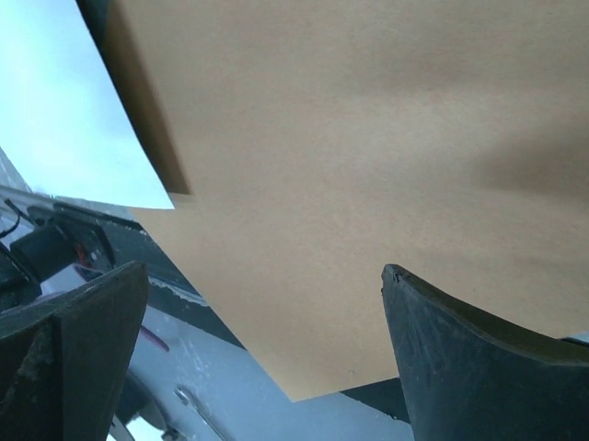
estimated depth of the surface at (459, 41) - 15.1 cm
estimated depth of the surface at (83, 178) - 35.9 cm
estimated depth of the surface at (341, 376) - 30.4 cm
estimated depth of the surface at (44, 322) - 8.4 cm
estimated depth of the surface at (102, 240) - 46.4 cm
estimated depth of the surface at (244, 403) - 47.5 cm
